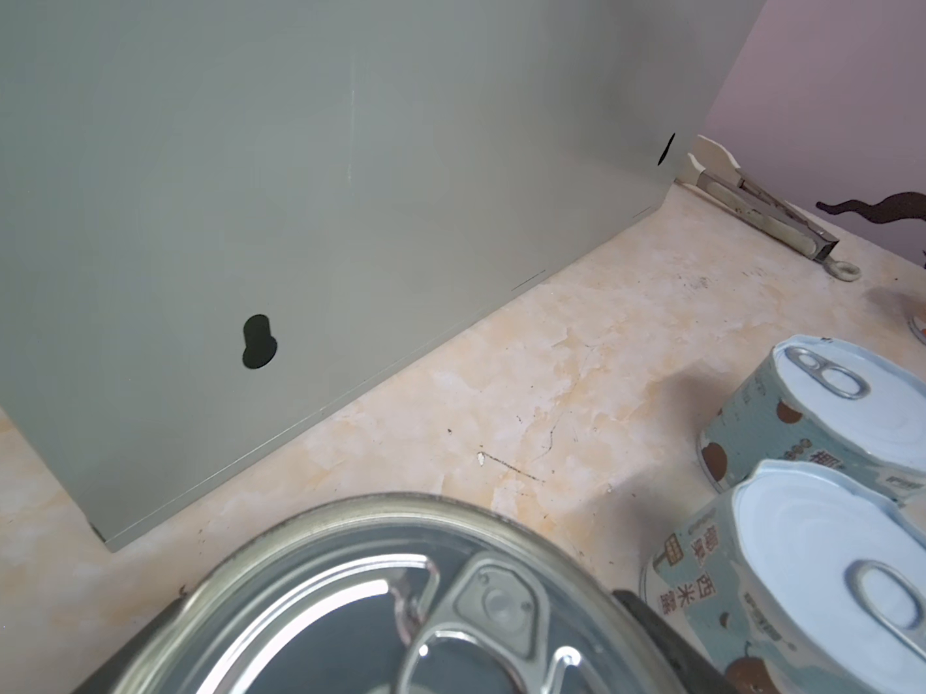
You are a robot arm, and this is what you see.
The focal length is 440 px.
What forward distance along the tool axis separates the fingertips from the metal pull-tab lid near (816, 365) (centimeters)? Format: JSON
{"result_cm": 12.1}
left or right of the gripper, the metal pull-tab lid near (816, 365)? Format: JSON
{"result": "right"}
